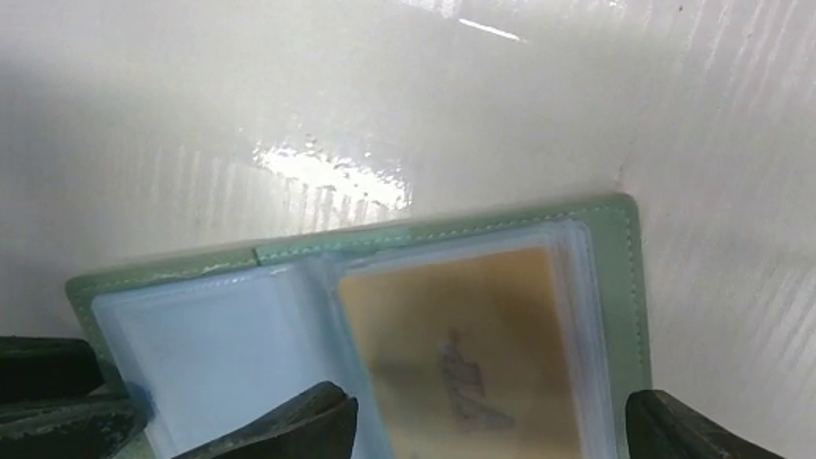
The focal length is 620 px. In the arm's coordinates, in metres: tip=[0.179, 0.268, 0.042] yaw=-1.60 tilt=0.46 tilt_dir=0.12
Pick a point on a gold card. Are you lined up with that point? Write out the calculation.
Gold card: at (472, 382)
Where the gripper would land: (496, 357)
Offset right in the picture ≈ -0.007 m
Offset up in the picture ≈ -0.007 m
Picture right, in the arm's axes = (cos(yaw), sin(yaw)) = (cos(-1.60), sin(-1.60)) = (-0.029, -1.000)
Picture up, in the arm's axes = (-sin(yaw), cos(yaw)) = (1.000, -0.029)
Move = offset right × picture right + offset up × picture up = -0.007 × (-0.029, -1.000) + (-0.007) × (1.000, -0.029) = (-0.007, 0.007) m
Goal = tip + move = (0.179, 0.268) + (-0.007, 0.007) = (0.172, 0.275) m
Distance to move = √((-0.007)² + 0.007²) = 0.010 m
Lined up (within 0.02 m)? 0.010 < 0.02, so yes
